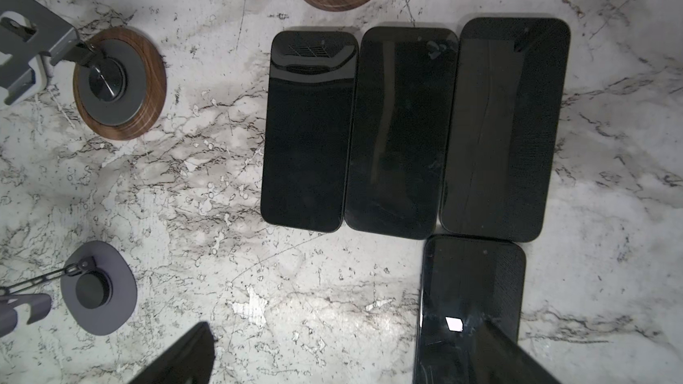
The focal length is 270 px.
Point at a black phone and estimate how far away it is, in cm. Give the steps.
Location: (314, 57)
Edges: (266, 125), (349, 133)
Apparent size = sqrt((349 - 266)^2 + (133 - 125)^2) = 83 px
True size: about 6.9 cm
Distance = focal length * true size / apparent size = 270 * 6.9 / 83 = 22.4 cm
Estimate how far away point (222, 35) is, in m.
0.235
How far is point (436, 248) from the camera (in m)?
0.206
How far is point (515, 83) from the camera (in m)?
0.191
